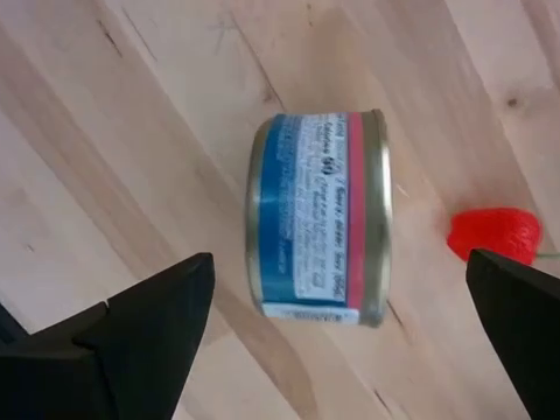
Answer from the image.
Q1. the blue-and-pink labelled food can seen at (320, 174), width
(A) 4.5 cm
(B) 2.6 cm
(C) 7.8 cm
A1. A

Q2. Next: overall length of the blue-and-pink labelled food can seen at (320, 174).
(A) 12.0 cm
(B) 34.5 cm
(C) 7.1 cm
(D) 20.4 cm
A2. C

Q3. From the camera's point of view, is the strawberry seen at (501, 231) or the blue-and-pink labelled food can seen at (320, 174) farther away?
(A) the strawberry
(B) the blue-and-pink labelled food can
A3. A

